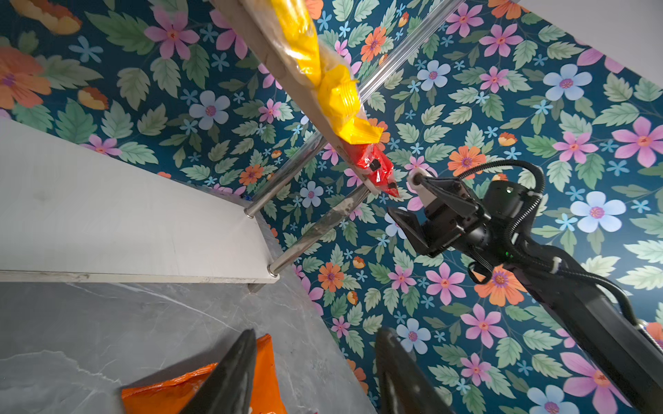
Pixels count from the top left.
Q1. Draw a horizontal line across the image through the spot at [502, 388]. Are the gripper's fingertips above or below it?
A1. above

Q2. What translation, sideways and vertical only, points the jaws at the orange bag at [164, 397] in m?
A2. left: 0.172 m, down: 0.201 m

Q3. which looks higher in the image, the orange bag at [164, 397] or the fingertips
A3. the fingertips

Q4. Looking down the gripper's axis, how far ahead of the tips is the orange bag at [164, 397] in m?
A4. 0.076 m

